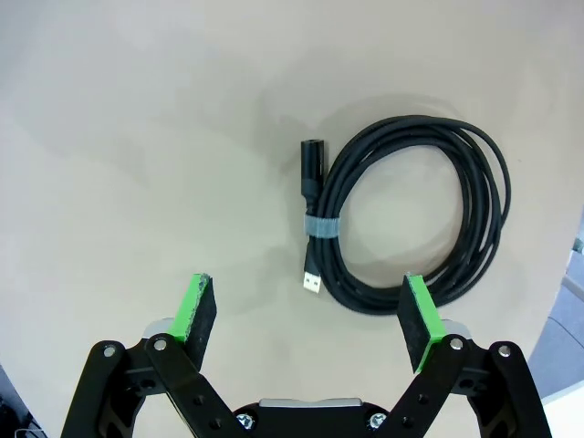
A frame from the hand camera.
Pick the nearer of the point at [279, 99] and the point at [550, 318].
[A] the point at [550, 318]
[B] the point at [279, 99]

[B]

distance the point at [25, 352] and the point at [494, 192]
[A] 17.4 inches
[B] 10.5 inches

[A]

Not the pixel distance, the real one: how far is the point at [550, 318] from the point at [279, 99]?
[A] 130.5 inches
[B] 43.9 inches
[C] 25.4 inches
[D] 75.7 inches

[D]

